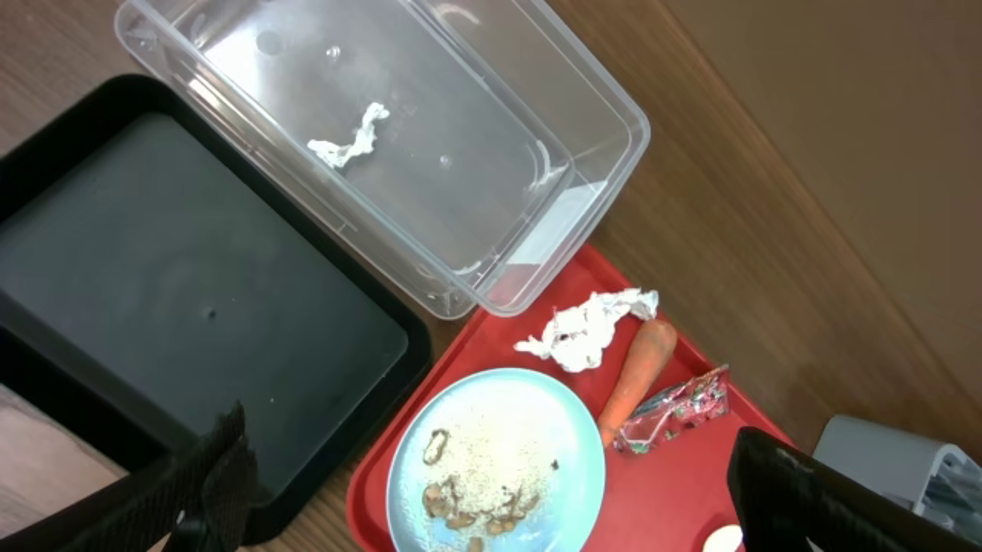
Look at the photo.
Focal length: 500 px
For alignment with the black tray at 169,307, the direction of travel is left.
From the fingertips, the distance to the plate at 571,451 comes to 0.359 metres.
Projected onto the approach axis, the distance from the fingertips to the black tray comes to 0.220 metres.
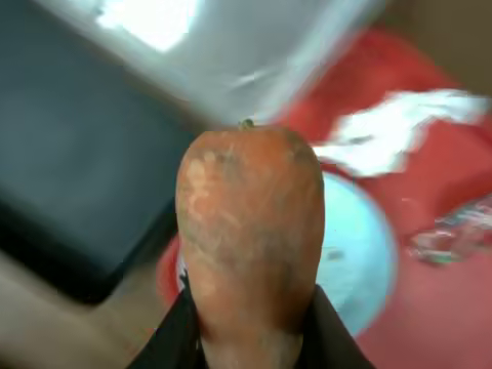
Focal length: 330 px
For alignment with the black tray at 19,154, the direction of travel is left.
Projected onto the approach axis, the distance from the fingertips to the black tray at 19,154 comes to 0.199 metres.
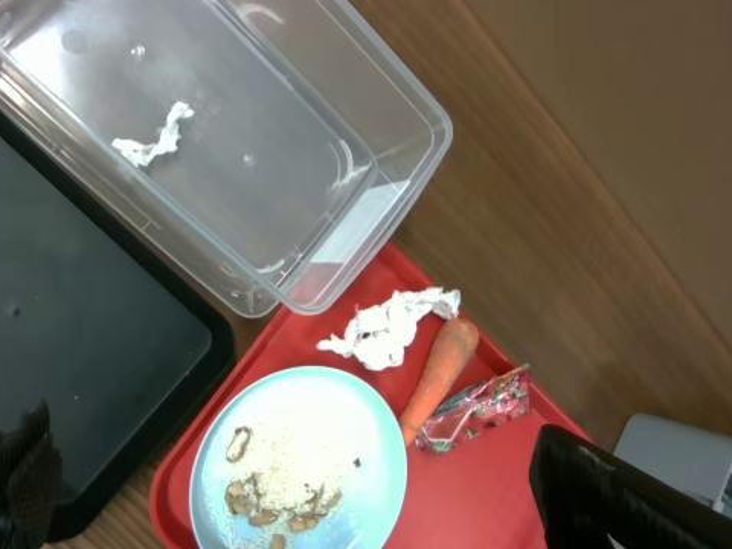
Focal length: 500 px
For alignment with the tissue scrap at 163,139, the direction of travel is left.
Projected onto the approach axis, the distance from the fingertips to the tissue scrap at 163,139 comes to 0.321 metres.
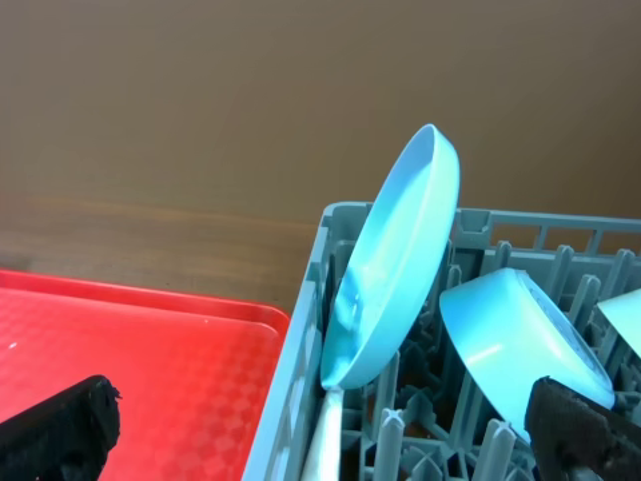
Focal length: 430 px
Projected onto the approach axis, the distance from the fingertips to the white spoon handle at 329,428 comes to 0.117 metres.
